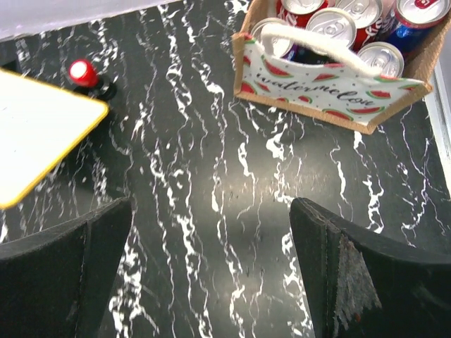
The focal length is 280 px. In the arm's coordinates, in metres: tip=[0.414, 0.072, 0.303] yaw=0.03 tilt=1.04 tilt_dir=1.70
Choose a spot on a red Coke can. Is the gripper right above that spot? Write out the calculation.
Red Coke can: pixel (297, 12)
Spot straight below the gripper: (245, 209)
Offset right in the image ≈ 0.074 m
Offset up in the image ≈ 0.235 m
Image right, in the arm's axes = (cos(yaw), sin(yaw)) = (cos(0.03), sin(0.03)) = (1.000, 0.030)
Image up, in the arm's axes = (-sin(yaw), cos(yaw)) = (-0.030, 1.000)
Move = offset right * image right + offset up * image up = 0.074 * (1.000, 0.030) + 0.235 * (-0.030, 1.000) = (0.067, 0.237) m
New position = tip + move = (0.414, 0.072) + (0.067, 0.237) = (0.481, 0.309) m
Length of the move = sqrt(0.067^2 + 0.237^2) = 0.246 m
Lined up (within 0.02 m)? 0.246 >= 0.02, so no
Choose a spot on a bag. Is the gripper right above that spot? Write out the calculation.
Bag: pixel (345, 94)
Spot straight below the gripper: (245, 209)
Offset right in the image ≈ 0.133 m
Offset up in the image ≈ 0.140 m
Image right, in the arm's axes = (cos(yaw), sin(yaw)) = (cos(0.03), sin(0.03)) = (1.000, 0.030)
Image up, in the arm's axes = (-sin(yaw), cos(yaw)) = (-0.030, 1.000)
Move = offset right * image right + offset up * image up = 0.133 * (1.000, 0.030) + 0.140 * (-0.030, 1.000) = (0.129, 0.144) m
New position = tip + move = (0.414, 0.072) + (0.129, 0.144) = (0.543, 0.216) m
Length of the move = sqrt(0.129^2 + 0.144^2) = 0.193 m
Lined up (within 0.02 m)? 0.193 >= 0.02, so no
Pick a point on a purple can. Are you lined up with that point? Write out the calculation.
Purple can: pixel (282, 48)
Spot straight below the gripper: (245, 209)
Offset right in the image ≈ 0.056 m
Offset up in the image ≈ 0.191 m
Image right, in the arm's axes = (cos(yaw), sin(yaw)) = (cos(0.03), sin(0.03)) = (1.000, 0.030)
Image up, in the arm's axes = (-sin(yaw), cos(yaw)) = (-0.030, 1.000)
Move = offset right * image right + offset up * image up = 0.056 * (1.000, 0.030) + 0.191 * (-0.030, 1.000) = (0.050, 0.193) m
New position = tip + move = (0.414, 0.072) + (0.050, 0.193) = (0.464, 0.265) m
Length of the move = sqrt(0.050^2 + 0.193^2) = 0.199 m
Lined up (within 0.02 m)? 0.199 >= 0.02, so no
